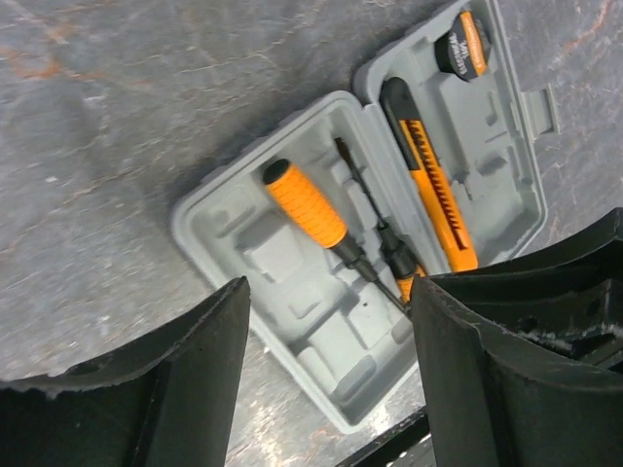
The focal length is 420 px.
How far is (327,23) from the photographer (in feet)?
0.779

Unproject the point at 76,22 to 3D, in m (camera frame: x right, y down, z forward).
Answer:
(-0.098, -0.088, 0.181)

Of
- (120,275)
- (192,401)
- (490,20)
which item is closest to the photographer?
(192,401)

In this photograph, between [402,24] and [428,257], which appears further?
[428,257]

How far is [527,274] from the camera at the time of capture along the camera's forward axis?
205 mm

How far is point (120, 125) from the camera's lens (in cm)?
19.8

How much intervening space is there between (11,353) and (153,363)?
0.534 feet

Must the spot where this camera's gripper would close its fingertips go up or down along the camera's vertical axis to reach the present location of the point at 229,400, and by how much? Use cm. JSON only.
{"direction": "down", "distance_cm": 2.7}

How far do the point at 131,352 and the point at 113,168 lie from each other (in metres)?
0.140

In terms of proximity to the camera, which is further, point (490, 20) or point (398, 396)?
point (398, 396)

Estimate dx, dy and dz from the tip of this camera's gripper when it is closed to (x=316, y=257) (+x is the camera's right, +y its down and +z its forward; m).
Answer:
(-0.003, -0.004, 0.112)

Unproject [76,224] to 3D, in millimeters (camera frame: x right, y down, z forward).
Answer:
(-107, -4, 198)

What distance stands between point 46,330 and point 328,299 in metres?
0.152

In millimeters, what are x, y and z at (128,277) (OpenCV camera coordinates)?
(-91, 22, 214)

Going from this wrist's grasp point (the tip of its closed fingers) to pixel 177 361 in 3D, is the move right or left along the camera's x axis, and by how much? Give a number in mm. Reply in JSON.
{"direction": "left", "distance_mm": 32}

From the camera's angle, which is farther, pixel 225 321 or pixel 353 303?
pixel 353 303

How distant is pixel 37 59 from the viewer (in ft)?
0.583

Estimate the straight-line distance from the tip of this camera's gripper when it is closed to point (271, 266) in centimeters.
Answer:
8.7

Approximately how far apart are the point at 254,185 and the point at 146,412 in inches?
6.87

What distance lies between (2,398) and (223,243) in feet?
0.618

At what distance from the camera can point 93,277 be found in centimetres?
20.6

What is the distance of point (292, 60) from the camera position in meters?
0.232

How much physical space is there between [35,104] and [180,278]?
101 mm

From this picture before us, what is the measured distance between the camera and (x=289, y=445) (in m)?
0.292

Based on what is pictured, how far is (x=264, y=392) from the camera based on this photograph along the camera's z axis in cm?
27.1

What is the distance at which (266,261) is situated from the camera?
228mm

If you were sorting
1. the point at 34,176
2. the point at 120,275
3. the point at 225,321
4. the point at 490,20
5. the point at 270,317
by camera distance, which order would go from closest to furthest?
1. the point at 225,321
2. the point at 34,176
3. the point at 120,275
4. the point at 270,317
5. the point at 490,20
